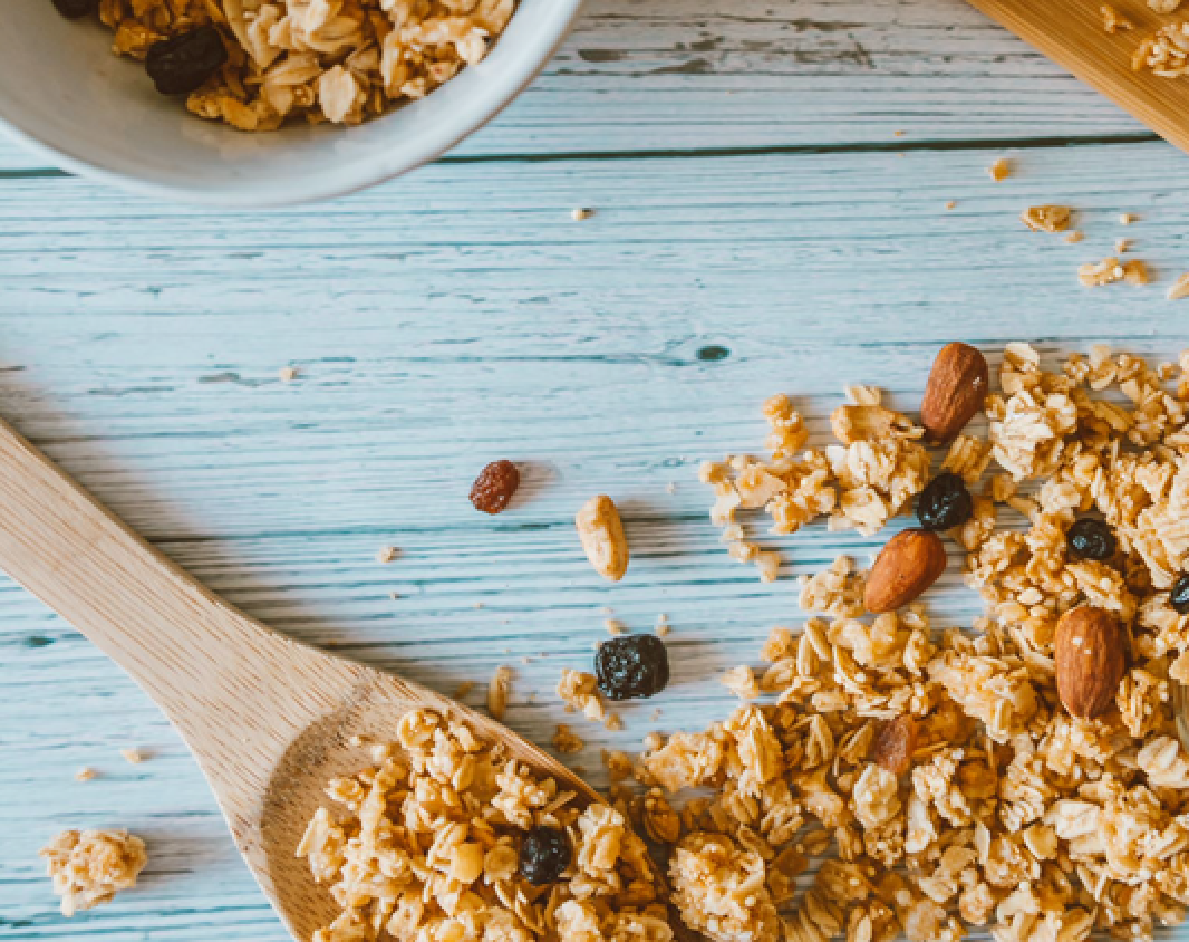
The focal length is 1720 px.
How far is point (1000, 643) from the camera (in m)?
0.35
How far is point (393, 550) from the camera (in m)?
0.35
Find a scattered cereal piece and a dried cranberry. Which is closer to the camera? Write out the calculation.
Scattered cereal piece: at (92, 867), depth ≈ 34.2 cm
Dried cranberry: at (186, 61), depth ≈ 30.0 cm
Depths: 30.0 < 34.2
Closer to the camera: dried cranberry
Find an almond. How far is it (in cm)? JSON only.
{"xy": [1089, 661], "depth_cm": 34.2}
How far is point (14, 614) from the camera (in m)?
0.35
